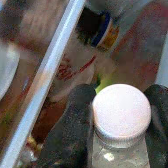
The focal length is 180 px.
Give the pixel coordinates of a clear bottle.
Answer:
(120,155)

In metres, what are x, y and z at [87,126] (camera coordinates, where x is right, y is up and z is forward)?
(0.002, -0.016, 0.067)

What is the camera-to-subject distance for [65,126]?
0.219ft

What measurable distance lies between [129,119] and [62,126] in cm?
3.0

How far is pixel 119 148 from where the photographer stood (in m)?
0.08

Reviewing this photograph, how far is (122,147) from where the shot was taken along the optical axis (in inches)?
3.15

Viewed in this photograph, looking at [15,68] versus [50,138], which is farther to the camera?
[15,68]

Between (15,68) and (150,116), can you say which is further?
(15,68)

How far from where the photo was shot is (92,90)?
0.310 feet

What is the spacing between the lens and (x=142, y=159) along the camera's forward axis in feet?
0.30

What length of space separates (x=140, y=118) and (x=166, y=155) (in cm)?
1.9

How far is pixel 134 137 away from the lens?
75mm

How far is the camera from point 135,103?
0.08 meters

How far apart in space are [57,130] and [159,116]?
0.135 ft

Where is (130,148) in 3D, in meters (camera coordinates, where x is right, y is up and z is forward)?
(0.022, -0.031, 0.084)

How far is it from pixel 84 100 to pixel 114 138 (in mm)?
22

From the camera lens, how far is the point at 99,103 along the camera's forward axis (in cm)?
8.4
